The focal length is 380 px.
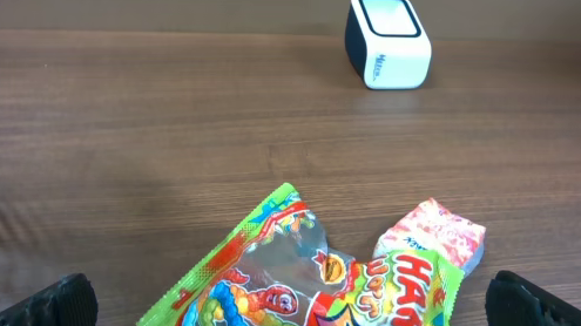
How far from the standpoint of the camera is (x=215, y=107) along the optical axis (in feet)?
1.409

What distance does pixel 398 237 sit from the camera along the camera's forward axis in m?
0.273

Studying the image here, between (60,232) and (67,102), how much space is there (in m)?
0.187

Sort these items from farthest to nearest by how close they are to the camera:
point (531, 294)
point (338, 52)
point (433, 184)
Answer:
1. point (338, 52)
2. point (433, 184)
3. point (531, 294)

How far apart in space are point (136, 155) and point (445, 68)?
0.448 metres

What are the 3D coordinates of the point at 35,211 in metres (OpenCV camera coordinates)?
(-0.198, 0.038, 0.296)

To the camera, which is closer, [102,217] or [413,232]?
[413,232]

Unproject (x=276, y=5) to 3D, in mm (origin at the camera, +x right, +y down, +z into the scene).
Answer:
(-21, -238, 572)

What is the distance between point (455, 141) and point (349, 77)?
0.165 metres

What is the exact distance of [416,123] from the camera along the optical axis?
44.3 cm

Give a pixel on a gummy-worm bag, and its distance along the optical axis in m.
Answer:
(251, 299), 0.208 m

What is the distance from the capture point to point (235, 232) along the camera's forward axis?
27.0 cm

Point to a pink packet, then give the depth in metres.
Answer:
(433, 235), 0.275 metres

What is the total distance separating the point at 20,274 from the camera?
254mm

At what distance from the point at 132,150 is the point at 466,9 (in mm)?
574

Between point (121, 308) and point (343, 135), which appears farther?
point (343, 135)

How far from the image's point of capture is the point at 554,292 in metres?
0.282

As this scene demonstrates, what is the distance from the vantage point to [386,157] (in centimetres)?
38.9

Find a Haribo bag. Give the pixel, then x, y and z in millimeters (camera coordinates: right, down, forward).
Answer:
[404,311], at (61, 79, 202)

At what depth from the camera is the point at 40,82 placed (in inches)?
17.04
